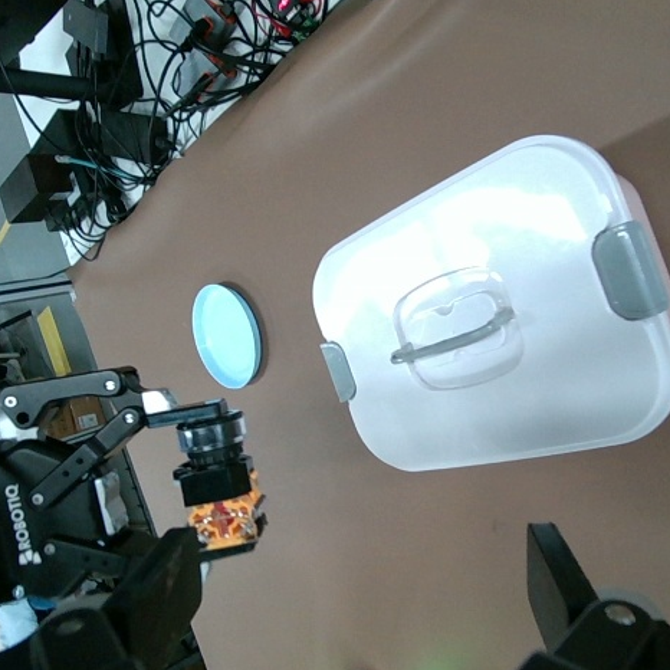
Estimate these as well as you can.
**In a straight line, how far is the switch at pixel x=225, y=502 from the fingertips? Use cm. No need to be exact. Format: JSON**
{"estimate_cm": 17}

